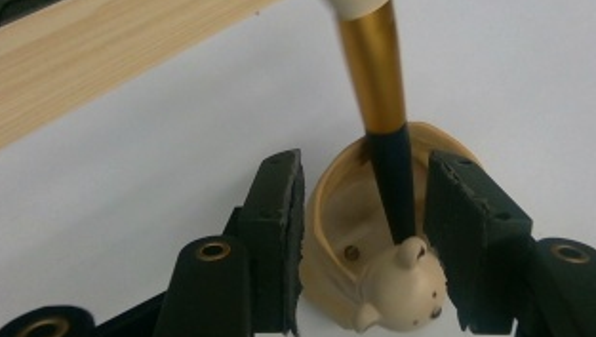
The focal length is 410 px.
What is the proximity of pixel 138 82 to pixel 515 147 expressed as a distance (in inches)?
9.45

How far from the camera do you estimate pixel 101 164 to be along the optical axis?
239 mm

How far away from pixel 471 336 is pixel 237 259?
0.640 ft

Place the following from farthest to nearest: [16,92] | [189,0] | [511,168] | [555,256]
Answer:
[189,0] > [16,92] > [511,168] > [555,256]

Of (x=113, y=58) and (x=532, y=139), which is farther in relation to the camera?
(x=113, y=58)

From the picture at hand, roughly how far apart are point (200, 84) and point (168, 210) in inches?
3.14

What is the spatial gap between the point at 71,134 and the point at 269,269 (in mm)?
210

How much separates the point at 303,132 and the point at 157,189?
90mm

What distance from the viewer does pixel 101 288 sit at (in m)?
0.22

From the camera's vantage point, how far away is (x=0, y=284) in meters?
0.22

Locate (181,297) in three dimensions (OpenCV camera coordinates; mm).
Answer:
(-17, 19, 63)

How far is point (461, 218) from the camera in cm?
8.3

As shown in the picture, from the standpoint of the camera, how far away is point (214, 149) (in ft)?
0.81

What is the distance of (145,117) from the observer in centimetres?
25.0

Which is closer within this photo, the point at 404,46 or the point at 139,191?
the point at 139,191

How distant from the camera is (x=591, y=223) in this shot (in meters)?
0.24

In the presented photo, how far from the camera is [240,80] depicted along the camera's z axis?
0.26 metres

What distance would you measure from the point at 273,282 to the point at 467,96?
23.3 centimetres

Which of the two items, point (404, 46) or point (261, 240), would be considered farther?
point (404, 46)

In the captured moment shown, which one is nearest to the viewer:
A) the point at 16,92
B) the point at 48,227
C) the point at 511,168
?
the point at 48,227

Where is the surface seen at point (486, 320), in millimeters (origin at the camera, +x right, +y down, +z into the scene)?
(37, 29, 78)

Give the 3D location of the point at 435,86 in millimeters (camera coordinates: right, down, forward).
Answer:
(92, -55, 268)

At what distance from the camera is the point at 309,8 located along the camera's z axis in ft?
0.93
